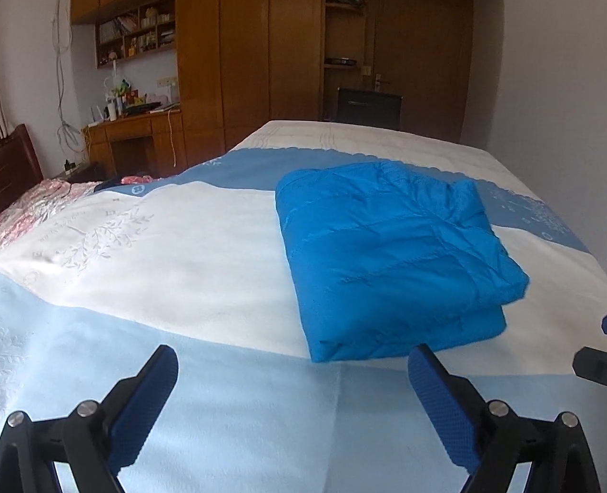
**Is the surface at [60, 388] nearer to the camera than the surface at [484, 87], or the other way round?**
Between the surface at [484, 87] and the surface at [60, 388], the lens is nearest to the surface at [60, 388].

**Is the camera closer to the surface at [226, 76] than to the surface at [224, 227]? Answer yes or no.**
no

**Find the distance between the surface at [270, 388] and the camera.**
In this image, the depth of the surface at [270, 388] is roughly 21.9 cm.

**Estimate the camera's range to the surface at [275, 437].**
In this image, the depth of the surface at [275, 437] is roughly 18.2 cm.

